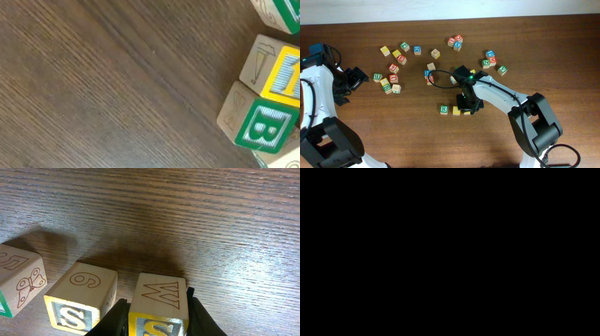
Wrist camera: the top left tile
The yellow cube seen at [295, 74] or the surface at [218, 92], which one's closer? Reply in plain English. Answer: When the surface at [218, 92] and the yellow cube seen at [295, 74] are compared by distance to the camera, the closer is the yellow cube seen at [295, 74].
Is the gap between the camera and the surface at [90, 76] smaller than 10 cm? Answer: nope
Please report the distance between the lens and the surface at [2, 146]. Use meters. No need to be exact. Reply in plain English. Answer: From the lens, the surface at [2, 146] is about 0.22 m away.
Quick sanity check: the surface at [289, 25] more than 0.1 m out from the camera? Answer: yep
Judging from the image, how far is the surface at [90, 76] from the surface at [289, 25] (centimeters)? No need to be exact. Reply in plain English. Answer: The real-world distance between the surface at [90, 76] and the surface at [289, 25] is approximately 11 cm.
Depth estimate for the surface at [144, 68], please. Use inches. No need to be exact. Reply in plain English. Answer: The camera is separated from the surface at [144, 68] by 9 in.
